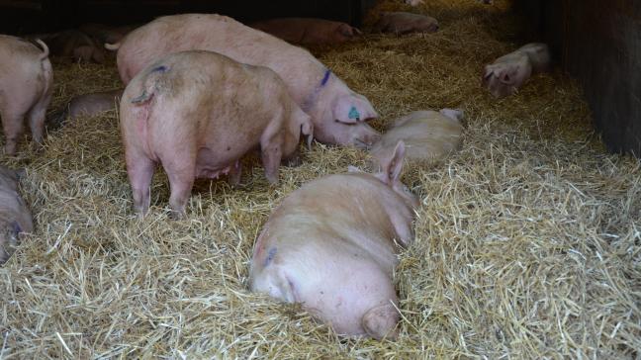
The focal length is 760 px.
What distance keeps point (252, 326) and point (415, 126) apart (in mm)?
3264

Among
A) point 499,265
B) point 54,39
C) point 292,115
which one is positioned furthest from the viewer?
point 54,39

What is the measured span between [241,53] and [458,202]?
9.51ft

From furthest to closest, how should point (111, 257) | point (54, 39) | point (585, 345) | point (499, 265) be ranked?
point (54, 39) > point (111, 257) > point (499, 265) > point (585, 345)

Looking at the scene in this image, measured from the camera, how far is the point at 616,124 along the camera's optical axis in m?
5.74

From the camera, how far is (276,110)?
525 centimetres

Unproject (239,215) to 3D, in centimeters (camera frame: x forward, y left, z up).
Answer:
(445, 47, -21)

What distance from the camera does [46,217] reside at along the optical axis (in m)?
4.62

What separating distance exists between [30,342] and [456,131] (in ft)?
12.4

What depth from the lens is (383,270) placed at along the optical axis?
357 cm

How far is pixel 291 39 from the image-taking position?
11.2 m

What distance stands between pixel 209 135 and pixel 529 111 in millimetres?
3552

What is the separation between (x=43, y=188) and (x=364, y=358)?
2.83 meters

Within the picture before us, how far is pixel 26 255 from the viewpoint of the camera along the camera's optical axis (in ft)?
13.1

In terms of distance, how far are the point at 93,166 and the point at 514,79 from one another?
4.47 meters

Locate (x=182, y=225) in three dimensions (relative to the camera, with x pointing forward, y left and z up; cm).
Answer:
(434, 79, -26)

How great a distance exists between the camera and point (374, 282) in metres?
3.38

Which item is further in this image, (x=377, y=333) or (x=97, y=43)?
(x=97, y=43)

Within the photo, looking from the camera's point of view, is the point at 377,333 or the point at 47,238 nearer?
the point at 377,333

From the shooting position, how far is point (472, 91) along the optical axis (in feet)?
25.3

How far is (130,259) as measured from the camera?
3.95m

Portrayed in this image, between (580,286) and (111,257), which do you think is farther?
(111,257)

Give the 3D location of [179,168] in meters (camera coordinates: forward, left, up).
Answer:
(4.41, 0.82, 0.07)
